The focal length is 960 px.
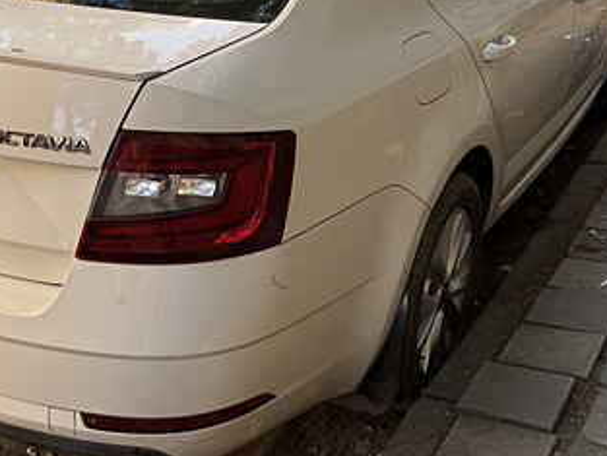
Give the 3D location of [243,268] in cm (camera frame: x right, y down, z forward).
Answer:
(-12, 8, 196)

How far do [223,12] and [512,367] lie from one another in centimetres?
152

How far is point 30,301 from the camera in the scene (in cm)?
196

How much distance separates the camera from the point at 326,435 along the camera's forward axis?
2.94m

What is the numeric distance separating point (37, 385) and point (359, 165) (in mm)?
859

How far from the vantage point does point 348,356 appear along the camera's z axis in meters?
2.39

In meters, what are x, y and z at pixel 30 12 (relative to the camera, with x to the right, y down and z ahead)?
(-0.64, -0.50, 2.17)

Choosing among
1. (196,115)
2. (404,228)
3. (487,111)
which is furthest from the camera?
(487,111)

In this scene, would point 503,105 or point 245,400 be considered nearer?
point 245,400

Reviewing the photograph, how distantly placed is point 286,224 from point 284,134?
19cm

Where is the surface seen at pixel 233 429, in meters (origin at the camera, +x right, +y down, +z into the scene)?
(-0.15, 0.43, 2.12)

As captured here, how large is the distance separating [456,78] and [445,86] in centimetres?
9

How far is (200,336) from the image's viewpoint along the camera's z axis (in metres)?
1.95

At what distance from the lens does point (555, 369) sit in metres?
3.07

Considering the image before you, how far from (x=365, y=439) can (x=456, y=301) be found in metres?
0.54

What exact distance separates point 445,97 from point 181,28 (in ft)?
2.77

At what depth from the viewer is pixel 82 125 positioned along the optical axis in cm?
184

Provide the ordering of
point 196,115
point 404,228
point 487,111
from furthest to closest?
point 487,111 → point 404,228 → point 196,115

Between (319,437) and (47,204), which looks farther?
(319,437)

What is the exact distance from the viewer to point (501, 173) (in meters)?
3.24

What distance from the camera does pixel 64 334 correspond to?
194 cm

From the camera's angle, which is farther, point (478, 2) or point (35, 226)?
point (478, 2)

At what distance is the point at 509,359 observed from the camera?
10.3 ft
